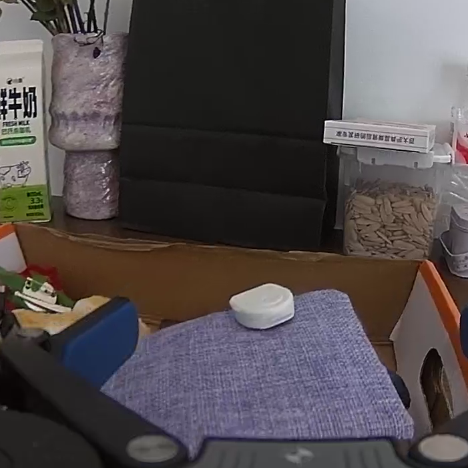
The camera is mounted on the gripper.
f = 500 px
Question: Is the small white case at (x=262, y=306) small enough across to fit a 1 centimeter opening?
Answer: No

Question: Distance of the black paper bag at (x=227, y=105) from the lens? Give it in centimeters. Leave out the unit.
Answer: 54.0

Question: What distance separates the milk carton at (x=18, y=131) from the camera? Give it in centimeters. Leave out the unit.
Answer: 54.5

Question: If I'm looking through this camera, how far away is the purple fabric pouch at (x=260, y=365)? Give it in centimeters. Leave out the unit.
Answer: 18.9

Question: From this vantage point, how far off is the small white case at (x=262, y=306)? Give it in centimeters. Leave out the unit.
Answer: 21.6

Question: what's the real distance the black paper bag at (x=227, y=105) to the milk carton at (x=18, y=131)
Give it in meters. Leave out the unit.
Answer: 0.272

